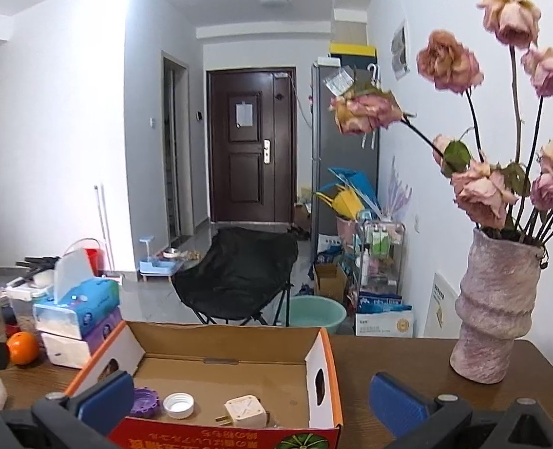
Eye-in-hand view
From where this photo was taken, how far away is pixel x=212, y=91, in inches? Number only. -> 182.1
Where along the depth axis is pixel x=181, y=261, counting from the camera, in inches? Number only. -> 123.2
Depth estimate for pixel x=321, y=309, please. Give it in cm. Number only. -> 208.6
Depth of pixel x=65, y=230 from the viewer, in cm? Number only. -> 283.0
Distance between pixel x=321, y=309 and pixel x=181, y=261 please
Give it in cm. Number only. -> 153.5
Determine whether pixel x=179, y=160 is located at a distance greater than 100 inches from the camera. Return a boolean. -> true
